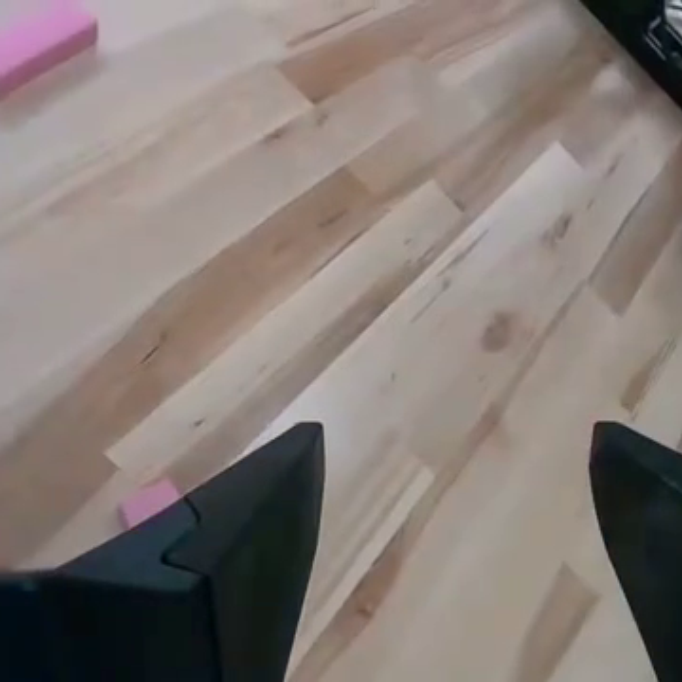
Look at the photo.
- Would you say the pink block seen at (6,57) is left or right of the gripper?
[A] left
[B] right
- [A]
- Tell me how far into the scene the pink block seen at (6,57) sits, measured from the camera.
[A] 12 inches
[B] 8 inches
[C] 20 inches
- [A]
